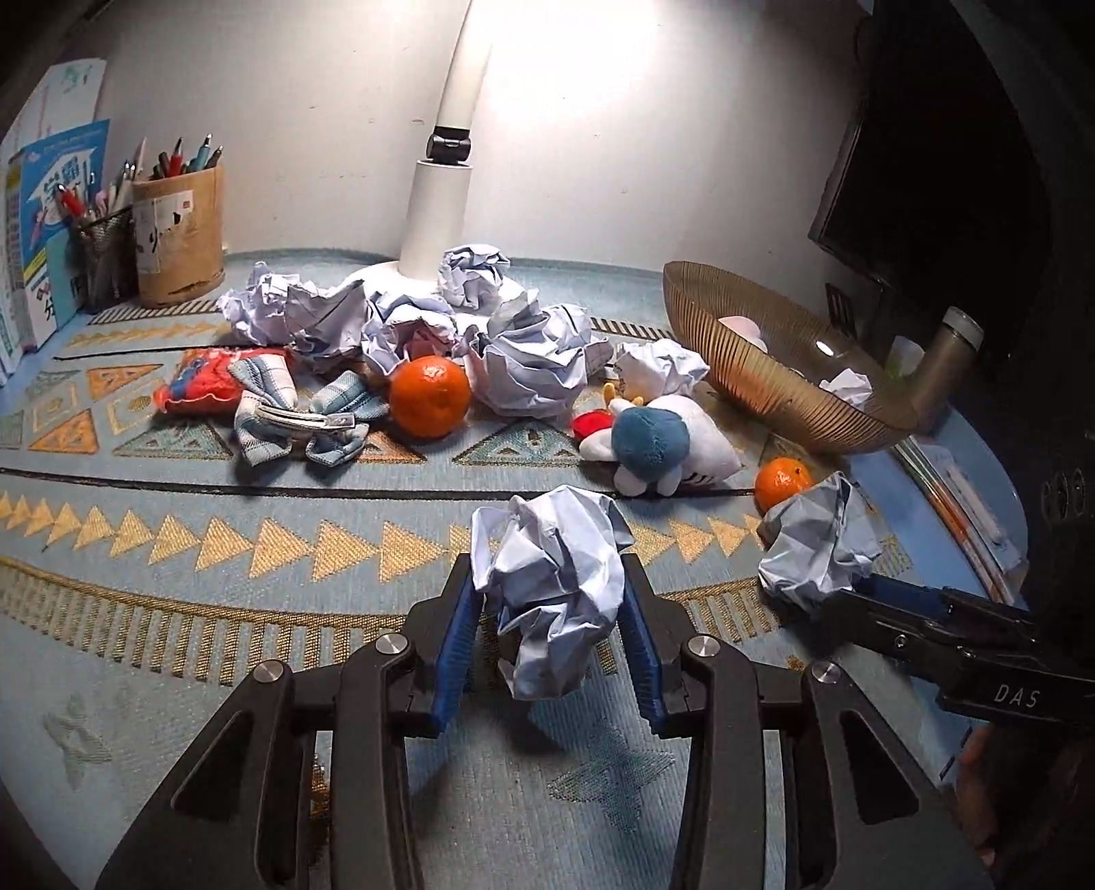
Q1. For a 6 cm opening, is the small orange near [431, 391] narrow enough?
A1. Yes

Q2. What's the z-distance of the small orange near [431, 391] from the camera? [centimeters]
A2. Approx. 18.8 cm

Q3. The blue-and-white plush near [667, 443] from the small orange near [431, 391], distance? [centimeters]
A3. Approx. 11.2 cm

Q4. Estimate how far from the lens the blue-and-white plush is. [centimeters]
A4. Approx. 19.1 cm

